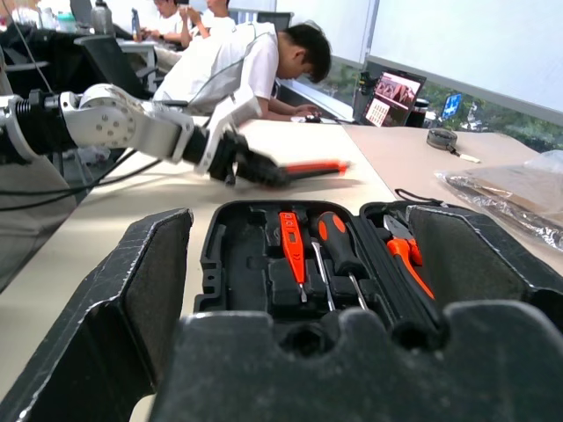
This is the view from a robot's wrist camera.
Of the spot at pixel (519, 103) and the spot at pixel (214, 331), which sits deeper in the scene?

spot at pixel (519, 103)

How far away from the viewer does the spot at pixel (227, 133) sit (centimetres)? Digits only.

40.8

Which object, the spot at pixel (291, 194) or the spot at pixel (419, 79), has more distance to the camera?

spot at pixel (419, 79)

Report the depth value at the spot at pixel (364, 267). Measure in centimetres. Digits only.

29.4

